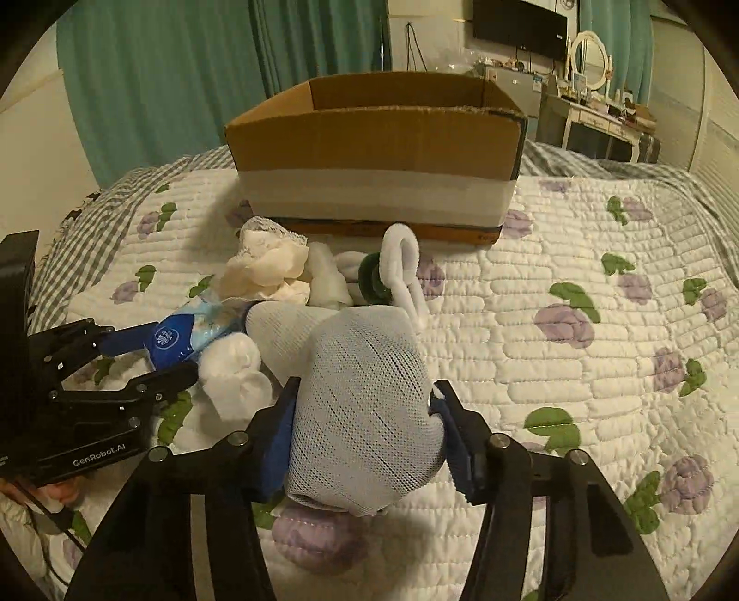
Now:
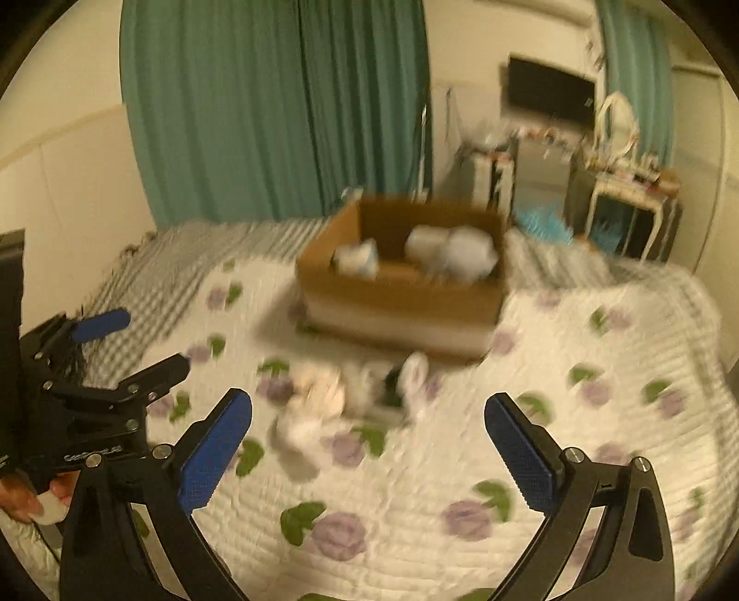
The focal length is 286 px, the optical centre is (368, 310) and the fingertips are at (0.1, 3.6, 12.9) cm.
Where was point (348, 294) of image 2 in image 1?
[301, 153]
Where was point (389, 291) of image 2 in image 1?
[358, 130]
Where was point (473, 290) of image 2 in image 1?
[478, 114]
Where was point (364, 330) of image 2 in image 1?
[328, 206]
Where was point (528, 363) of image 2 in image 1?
[549, 250]
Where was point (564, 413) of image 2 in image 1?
[606, 311]
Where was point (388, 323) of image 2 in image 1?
[360, 191]
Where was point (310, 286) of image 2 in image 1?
[250, 157]
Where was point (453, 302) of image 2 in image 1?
[451, 136]
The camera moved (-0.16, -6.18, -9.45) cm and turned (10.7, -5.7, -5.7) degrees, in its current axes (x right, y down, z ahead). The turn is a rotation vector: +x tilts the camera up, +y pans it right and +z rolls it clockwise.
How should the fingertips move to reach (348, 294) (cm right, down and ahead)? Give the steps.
In image 1: (301, 153)
Lens distortion: too large to triangulate
Estimated depth: about 28.7 cm
Right of the camera = (x - centre x) * depth / focal length = (348 - 368) * 28.7 / 286 = -2.0 cm
Down from the camera = (y - centre y) * depth / focal length = (294 - 310) * 28.7 / 286 = -1.6 cm
From the fingertips = (right, down, depth) - fingertips = (-2.0, -1.6, 28.7) - (0.1, 3.6, 12.9) = (-2.1, -5.2, 15.8) cm
Would the fingertips close on that exact spot? no
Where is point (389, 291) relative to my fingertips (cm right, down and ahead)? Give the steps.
In image 1: (358, 130)
Lens distortion: too large to triangulate
Estimated depth: about 26.5 cm
Right of the camera = (x - centre x) * depth / focal length = (389 - 368) * 26.5 / 286 = 1.9 cm
Down from the camera = (y - centre y) * depth / focal length = (291 - 310) * 26.5 / 286 = -1.8 cm
From the fingertips = (right, down, depth) - fingertips = (1.9, -1.8, 26.5) - (0.1, 3.6, 12.9) = (1.8, -5.4, 13.6) cm
Would the fingertips close on that exact spot? no
